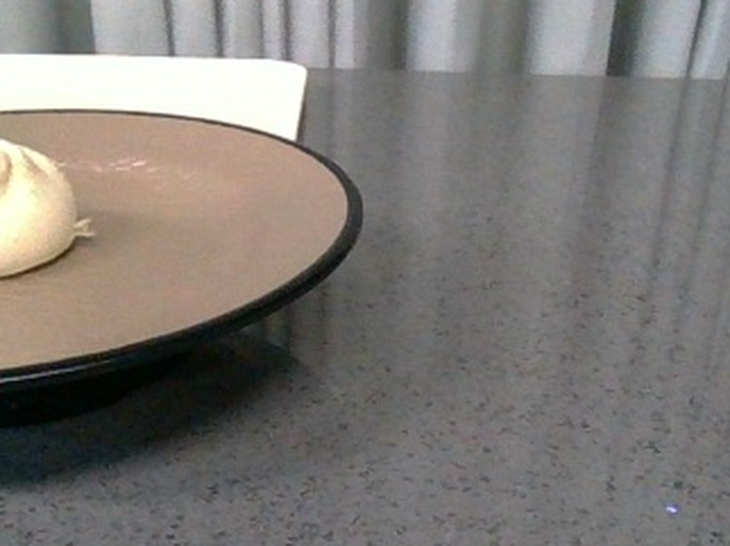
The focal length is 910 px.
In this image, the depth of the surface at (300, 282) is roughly 23.4 centimetres.
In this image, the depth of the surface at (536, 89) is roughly 66.5 centimetres.
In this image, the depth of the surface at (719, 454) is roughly 25.2 centimetres.
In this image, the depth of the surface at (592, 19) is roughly 70.8 centimetres.
